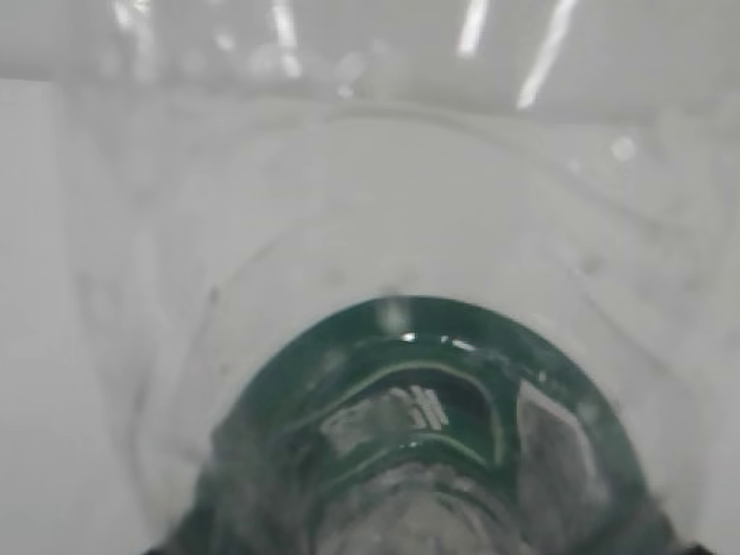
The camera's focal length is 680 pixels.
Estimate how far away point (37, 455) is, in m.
0.19
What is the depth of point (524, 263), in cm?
28.3
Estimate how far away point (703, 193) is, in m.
0.31
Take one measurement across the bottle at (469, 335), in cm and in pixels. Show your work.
True size ≈ 21.8 cm
Edges: (91, 335), (733, 335)
Size in pixels = 733 - 91 = 642 px
